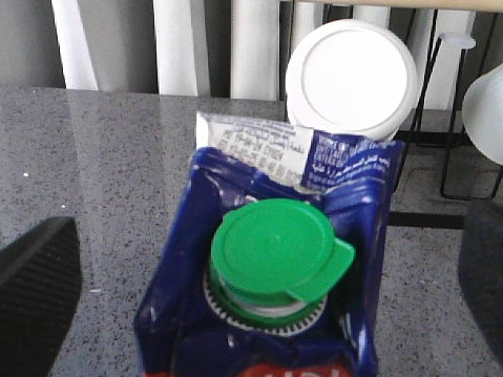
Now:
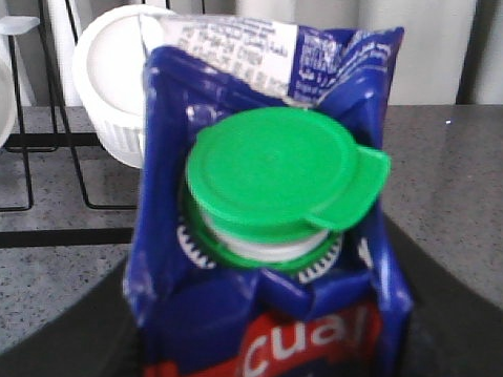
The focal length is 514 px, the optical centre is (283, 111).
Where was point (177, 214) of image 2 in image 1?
on the gripper
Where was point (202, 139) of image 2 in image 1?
moved
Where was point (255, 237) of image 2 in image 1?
moved
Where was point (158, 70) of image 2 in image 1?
moved
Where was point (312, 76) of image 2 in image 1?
moved
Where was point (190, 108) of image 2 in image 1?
moved
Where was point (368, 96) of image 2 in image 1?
moved
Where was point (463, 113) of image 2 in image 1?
out of view
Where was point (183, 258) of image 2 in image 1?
on the gripper
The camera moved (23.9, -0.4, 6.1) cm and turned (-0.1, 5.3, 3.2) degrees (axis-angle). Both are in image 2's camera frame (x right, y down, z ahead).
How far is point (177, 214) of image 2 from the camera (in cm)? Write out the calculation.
In image 1: it moves with the camera, so can't triangulate
Depth by eye ≈ 8.6 cm
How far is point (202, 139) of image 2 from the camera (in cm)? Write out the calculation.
In image 1: it moved, so can't triangulate
Depth by eye ≈ 8.9 cm
